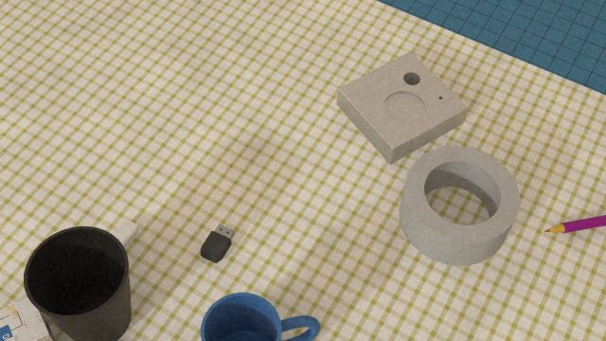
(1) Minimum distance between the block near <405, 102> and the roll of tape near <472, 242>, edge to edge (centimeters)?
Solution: 3.2
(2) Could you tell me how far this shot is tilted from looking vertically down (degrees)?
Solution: 34
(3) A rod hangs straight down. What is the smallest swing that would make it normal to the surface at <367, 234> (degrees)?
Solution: 0
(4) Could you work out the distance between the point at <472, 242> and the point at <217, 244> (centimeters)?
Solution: 24.7
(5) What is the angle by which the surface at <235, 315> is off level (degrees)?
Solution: 90
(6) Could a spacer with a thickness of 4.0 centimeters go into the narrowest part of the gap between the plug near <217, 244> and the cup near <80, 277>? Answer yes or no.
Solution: Yes.
